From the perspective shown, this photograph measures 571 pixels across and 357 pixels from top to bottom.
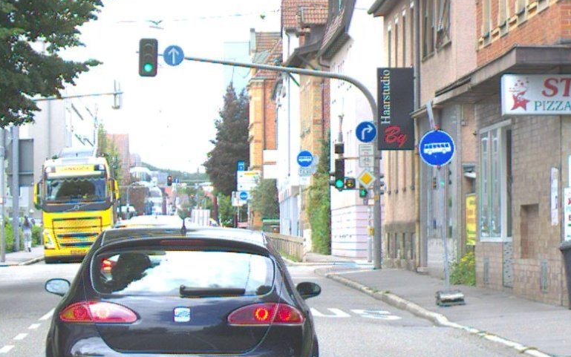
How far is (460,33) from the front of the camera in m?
58.1

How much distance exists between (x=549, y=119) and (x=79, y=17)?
67.4ft

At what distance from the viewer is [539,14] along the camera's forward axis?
4483cm

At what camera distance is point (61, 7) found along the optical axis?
5895 cm

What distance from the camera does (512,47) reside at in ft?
160

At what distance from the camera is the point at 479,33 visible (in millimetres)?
54290

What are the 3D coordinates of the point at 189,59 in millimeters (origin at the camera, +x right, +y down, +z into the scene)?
(-2603, -3236, 69256)

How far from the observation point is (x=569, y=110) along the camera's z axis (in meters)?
41.1

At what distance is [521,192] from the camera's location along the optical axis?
4660cm

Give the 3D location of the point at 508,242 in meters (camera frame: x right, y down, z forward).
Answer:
(4.31, 1.23, 49.42)

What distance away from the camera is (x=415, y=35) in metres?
69.5

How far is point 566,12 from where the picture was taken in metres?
41.6

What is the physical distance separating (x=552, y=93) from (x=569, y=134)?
1.72m

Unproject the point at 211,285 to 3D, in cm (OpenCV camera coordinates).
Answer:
(-46, 66, 1584)

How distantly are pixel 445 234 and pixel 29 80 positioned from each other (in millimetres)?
10765
